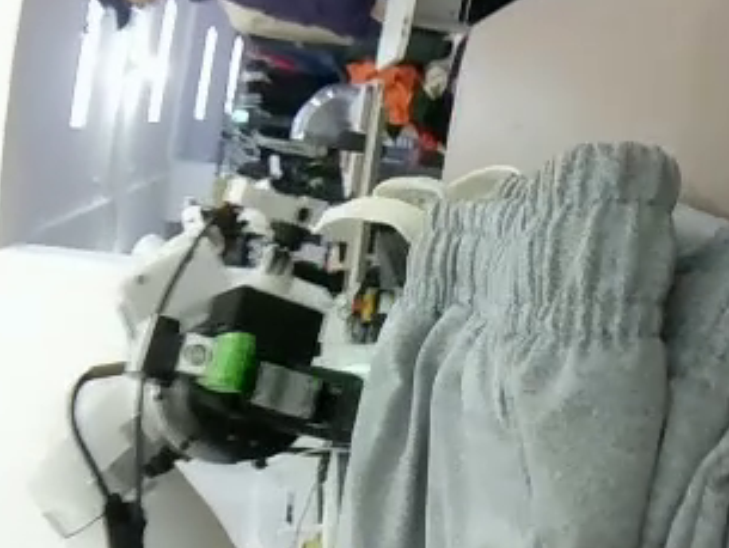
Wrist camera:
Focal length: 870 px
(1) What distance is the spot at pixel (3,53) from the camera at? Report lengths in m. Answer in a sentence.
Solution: The distance from the camera to the spot at pixel (3,53) comes out to 3.82 m.
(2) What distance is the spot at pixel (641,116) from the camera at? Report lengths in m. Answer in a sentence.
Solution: The distance from the camera to the spot at pixel (641,116) comes out to 0.31 m.
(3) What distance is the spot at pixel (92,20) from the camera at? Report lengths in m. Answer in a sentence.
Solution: The distance from the camera to the spot at pixel (92,20) comes out to 5.03 m.
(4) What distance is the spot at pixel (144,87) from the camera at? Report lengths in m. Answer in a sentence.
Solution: The distance from the camera to the spot at pixel (144,87) comes out to 6.57 m.
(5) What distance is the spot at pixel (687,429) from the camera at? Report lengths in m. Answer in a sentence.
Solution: The distance from the camera to the spot at pixel (687,429) comes out to 0.14 m.
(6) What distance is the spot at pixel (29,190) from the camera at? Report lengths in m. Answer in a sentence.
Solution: The distance from the camera to the spot at pixel (29,190) comes out to 4.50 m.
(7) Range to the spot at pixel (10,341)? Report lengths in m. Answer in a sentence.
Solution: From the lens, the spot at pixel (10,341) is about 4.11 m away.
